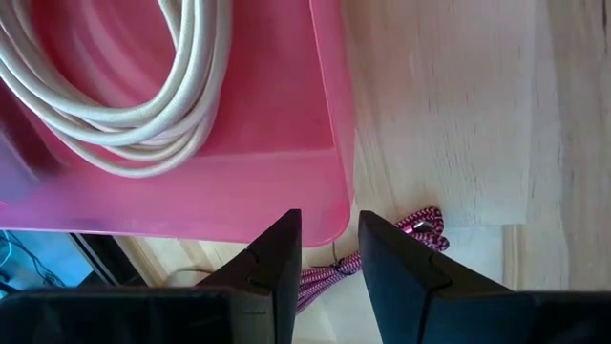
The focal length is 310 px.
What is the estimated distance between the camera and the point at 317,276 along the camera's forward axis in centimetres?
21.5

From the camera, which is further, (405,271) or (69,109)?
(69,109)

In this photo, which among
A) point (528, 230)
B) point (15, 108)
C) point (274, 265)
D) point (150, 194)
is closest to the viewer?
point (274, 265)

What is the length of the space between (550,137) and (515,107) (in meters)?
0.022

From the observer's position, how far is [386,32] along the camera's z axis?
13.8 centimetres

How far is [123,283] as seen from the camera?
290 mm

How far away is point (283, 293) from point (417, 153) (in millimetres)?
122

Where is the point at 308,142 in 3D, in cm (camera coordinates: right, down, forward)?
(0.1, -1.8, 17.7)

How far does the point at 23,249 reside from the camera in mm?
2146

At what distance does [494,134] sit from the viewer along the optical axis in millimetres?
146

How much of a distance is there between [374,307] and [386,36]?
11.3cm

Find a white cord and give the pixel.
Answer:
(143,143)

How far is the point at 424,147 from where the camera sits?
0.521 feet

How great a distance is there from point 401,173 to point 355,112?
42mm

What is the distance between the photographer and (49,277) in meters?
2.240

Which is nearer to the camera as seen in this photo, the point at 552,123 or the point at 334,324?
the point at 552,123

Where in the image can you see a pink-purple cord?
(420,226)

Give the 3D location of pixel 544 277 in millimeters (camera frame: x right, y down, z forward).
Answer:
(136, 59, 175)

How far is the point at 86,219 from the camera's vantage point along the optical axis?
185 mm

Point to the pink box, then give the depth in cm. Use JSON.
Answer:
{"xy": [191, 206], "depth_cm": 17.5}
